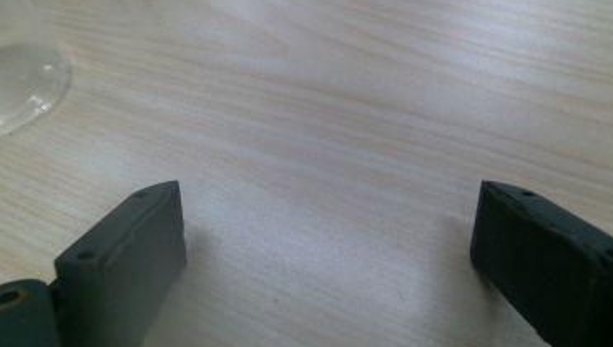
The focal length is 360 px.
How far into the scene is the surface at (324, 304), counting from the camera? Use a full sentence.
The surface at (324, 304) is at a depth of 97 mm.
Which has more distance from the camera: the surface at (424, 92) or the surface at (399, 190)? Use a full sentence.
Of the pair the surface at (399, 190) and the surface at (424, 92), the one farther out is the surface at (424, 92).
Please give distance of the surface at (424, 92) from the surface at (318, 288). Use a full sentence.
The direct distance between the surface at (424, 92) and the surface at (318, 288) works out to 82 mm.
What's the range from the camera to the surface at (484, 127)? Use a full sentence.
The distance between the lens and the surface at (484, 127) is 128 mm.
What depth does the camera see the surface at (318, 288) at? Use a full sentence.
The range from the camera to the surface at (318, 288) is 99 mm.
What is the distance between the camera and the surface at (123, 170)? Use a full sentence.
The distance between the lens and the surface at (123, 170) is 115 mm.
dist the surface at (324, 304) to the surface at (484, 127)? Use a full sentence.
A string stretched from the surface at (324, 304) to the surface at (484, 127) would measure 83 mm.
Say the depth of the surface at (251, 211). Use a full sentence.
Seen from the camera, the surface at (251, 211) lies at a depth of 109 mm.
